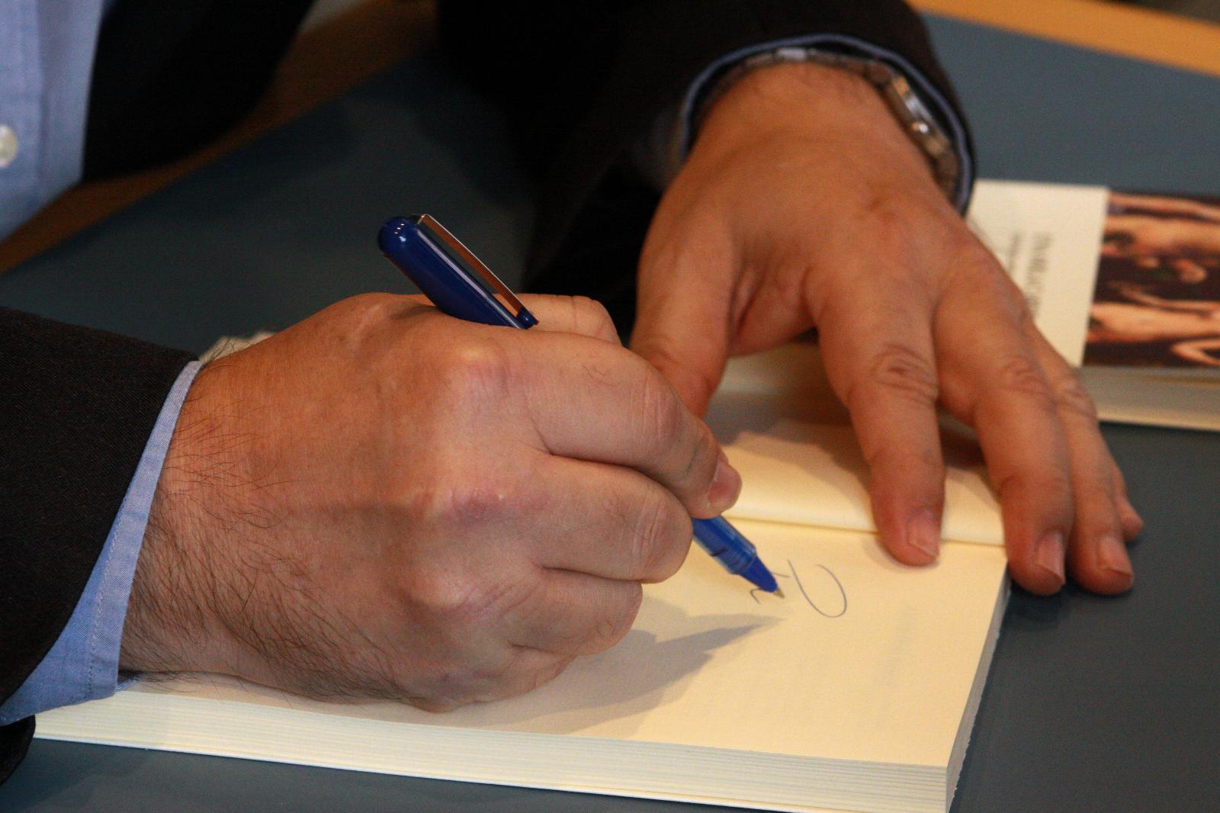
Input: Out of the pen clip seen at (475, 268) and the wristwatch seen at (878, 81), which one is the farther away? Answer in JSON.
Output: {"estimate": "wristwatch"}
